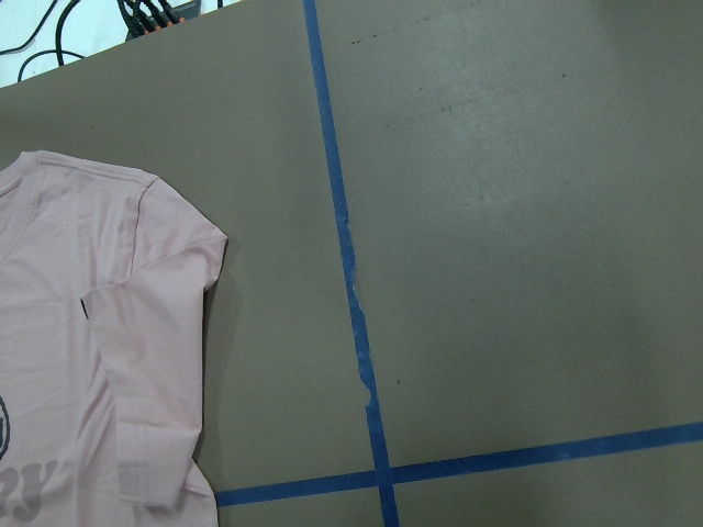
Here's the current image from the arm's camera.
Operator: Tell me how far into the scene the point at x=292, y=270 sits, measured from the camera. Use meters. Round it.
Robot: Roughly 0.38 m.
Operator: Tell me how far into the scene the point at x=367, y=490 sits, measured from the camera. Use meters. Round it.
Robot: Roughly 0.33 m.
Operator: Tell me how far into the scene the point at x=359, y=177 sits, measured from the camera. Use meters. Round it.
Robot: Roughly 0.38 m.
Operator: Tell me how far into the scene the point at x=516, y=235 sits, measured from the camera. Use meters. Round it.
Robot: Roughly 0.34 m.
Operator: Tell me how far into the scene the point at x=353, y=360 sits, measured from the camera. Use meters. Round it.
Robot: Roughly 0.35 m.
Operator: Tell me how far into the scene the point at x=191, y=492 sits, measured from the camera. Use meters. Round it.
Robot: Roughly 0.36 m.
